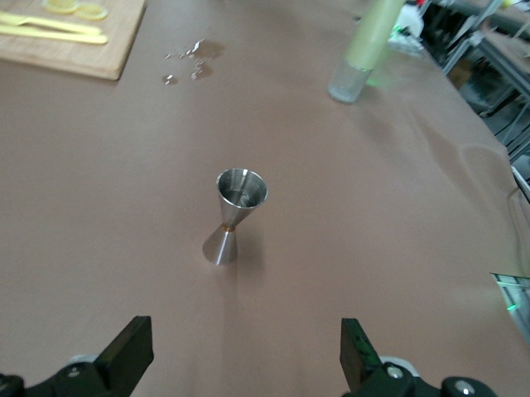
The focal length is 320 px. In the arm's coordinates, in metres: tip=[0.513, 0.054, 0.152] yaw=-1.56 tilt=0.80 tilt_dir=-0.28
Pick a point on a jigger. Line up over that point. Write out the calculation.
Jigger: pixel (242, 189)
Spot straight below the gripper: (208, 381)
Error right in the image ≈ 0.012 m
Error up in the image ≈ 0.174 m
Image right, in the arm's axes = (cos(yaw), sin(yaw)) = (cos(-1.56), sin(-1.56)) = (0.011, -1.000)
Image up, in the arm's axes = (-sin(yaw), cos(yaw)) = (1.000, 0.011)
Move = error right × image right + error up × image up = 0.012 × (0.011, -1.000) + 0.174 × (1.000, 0.011) = (0.174, -0.010) m
Target = tip + move = (0.513, 0.054) + (0.174, -0.010) = (0.687, 0.044) m
Length of the move = √(0.174² + (-0.010)²) = 0.174 m
Lined up already (within 0.02 m)? 0.174 ≥ 0.02, so no
